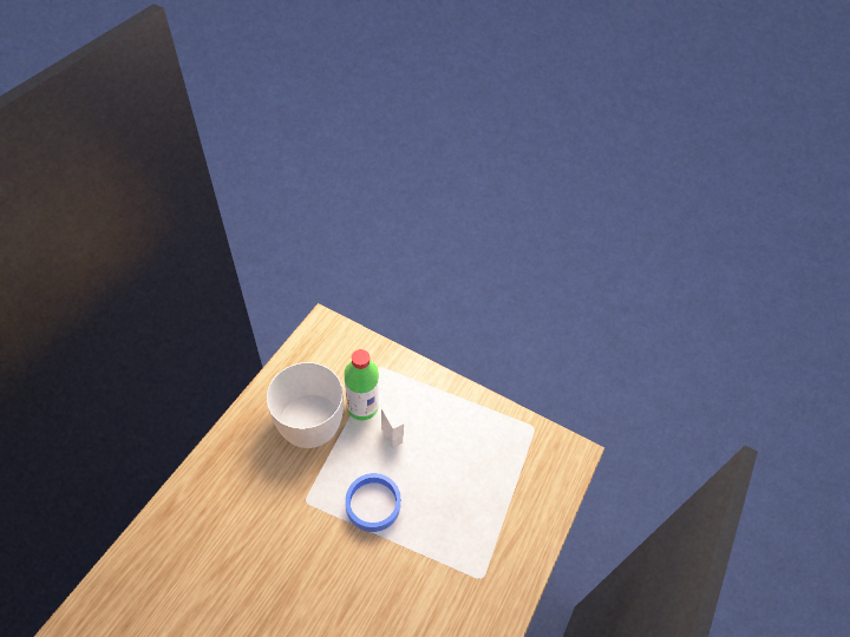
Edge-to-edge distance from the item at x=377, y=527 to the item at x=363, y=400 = 11.2 centimeters
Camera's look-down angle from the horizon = 54 deg
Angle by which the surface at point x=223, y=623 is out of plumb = 90 deg
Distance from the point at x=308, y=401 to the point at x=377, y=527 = 26.9 centimeters
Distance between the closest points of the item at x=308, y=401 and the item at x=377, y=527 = 8.8 centimeters
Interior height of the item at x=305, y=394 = 9.4 centimeters
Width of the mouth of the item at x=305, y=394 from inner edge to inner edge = 12.3 centimeters
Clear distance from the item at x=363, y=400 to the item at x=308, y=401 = 0.6 centimeters
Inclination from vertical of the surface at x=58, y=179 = 0 deg
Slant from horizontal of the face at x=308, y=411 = 0 deg
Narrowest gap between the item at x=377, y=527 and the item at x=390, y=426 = 6.1 centimeters
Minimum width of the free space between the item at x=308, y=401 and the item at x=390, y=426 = 6.6 centimeters
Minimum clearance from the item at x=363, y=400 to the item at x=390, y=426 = 2.8 centimeters
